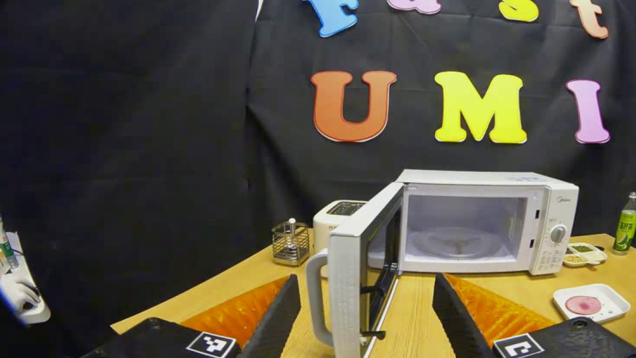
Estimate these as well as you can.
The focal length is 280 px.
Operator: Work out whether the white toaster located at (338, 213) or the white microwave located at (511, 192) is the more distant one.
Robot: white toaster
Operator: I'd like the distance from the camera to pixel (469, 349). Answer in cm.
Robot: 7.4
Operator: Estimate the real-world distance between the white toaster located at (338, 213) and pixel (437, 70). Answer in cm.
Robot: 68.1
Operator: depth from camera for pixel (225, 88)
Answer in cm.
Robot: 90.3
